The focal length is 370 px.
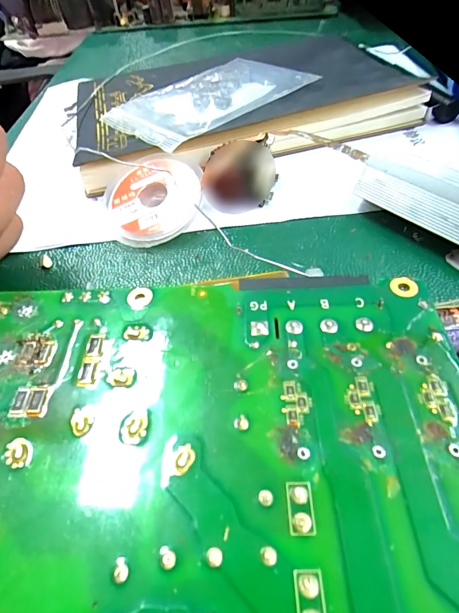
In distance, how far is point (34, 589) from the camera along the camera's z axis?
0.225ft

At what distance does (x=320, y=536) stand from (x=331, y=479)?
0.011m

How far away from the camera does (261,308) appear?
0.352 feet

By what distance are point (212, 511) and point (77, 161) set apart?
0.182 meters

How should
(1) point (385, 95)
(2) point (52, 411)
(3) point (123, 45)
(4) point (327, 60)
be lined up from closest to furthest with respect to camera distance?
(2) point (52, 411) < (1) point (385, 95) < (4) point (327, 60) < (3) point (123, 45)

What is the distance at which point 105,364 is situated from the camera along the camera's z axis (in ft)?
0.323

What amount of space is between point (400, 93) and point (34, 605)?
0.870ft

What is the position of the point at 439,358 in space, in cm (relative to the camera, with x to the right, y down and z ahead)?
(5.3, 1.3, 9.4)

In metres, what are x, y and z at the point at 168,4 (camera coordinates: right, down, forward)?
(-0.066, -0.324, 0.403)

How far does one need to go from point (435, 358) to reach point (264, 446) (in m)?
0.049

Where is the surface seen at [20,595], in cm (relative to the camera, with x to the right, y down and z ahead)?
(-3.8, 5.3, 6.8)

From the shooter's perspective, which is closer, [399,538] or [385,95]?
[399,538]

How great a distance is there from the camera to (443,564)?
0.067 metres

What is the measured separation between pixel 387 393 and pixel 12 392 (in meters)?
0.092

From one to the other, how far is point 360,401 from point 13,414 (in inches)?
3.26

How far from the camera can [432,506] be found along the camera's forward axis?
7.3cm

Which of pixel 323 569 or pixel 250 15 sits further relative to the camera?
pixel 250 15

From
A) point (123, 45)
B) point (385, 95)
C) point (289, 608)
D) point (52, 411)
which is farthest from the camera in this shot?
point (123, 45)

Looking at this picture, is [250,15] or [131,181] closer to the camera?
[131,181]

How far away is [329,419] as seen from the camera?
8.5cm

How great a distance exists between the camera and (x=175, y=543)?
72 millimetres

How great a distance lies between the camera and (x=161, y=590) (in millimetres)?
67

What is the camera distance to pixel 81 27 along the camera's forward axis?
1.413 ft
